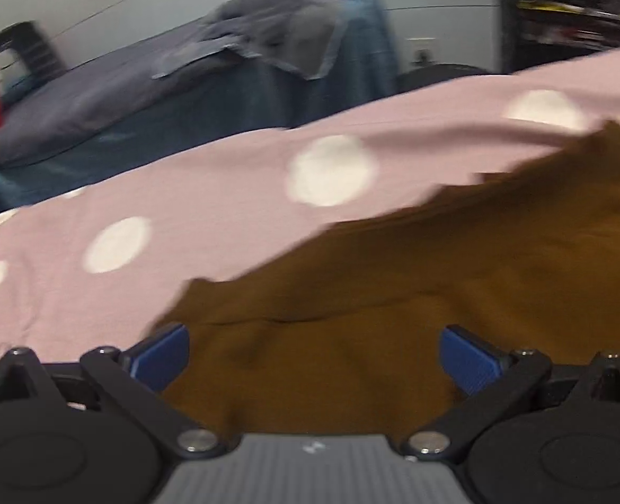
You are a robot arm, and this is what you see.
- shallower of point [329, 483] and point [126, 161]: point [329, 483]
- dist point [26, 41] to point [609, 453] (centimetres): 196.8
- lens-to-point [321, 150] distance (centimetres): 31.0
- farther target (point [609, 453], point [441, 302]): point [441, 302]
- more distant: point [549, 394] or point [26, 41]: point [26, 41]
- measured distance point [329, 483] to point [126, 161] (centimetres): 93.9
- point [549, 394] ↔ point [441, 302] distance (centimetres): 11.2
